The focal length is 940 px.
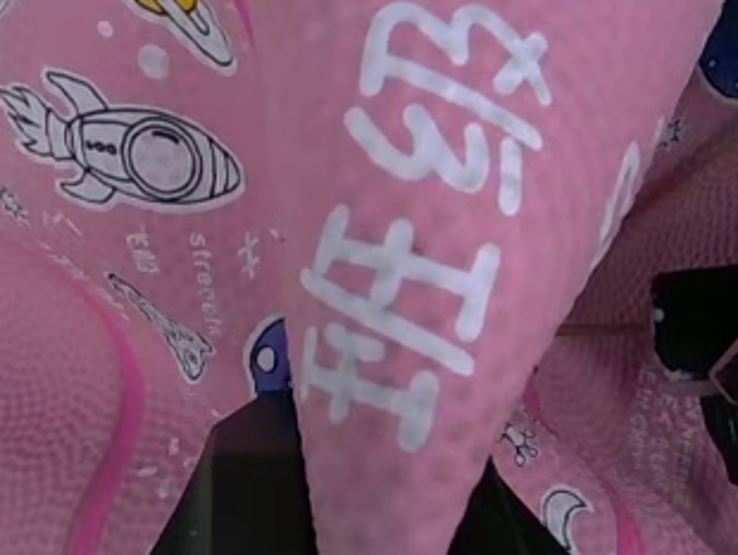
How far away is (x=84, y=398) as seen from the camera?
123mm

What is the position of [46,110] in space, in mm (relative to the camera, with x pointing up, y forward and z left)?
(21, 113, 40)

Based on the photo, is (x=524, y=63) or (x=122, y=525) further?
(x=122, y=525)

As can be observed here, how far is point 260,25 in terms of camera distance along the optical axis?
72 mm

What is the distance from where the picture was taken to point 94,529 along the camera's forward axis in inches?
4.40

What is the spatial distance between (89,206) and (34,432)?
1.29 inches

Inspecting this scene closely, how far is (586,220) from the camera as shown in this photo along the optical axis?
0.214 ft

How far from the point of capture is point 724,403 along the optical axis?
14.6cm

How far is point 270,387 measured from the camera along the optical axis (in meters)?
0.11

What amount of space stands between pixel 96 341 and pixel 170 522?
0.215 feet

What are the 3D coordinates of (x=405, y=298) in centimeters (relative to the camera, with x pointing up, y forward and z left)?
(-0.1, 5.9, -0.2)

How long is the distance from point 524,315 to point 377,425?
12 millimetres

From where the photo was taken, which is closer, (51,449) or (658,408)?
(51,449)

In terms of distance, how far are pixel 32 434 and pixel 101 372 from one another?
0.042 ft

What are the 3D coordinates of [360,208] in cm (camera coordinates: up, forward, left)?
(0.4, 6.0, 0.1)

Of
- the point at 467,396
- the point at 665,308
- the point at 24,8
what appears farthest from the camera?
the point at 665,308

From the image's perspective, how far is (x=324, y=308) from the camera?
0.201 ft

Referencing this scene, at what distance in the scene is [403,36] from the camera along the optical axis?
62mm

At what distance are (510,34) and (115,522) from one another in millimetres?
77

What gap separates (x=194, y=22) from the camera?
0.307ft

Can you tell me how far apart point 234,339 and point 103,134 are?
0.096 feet

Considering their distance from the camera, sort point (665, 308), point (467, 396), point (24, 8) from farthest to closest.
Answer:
point (665, 308), point (24, 8), point (467, 396)

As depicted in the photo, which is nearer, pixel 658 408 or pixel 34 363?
pixel 34 363
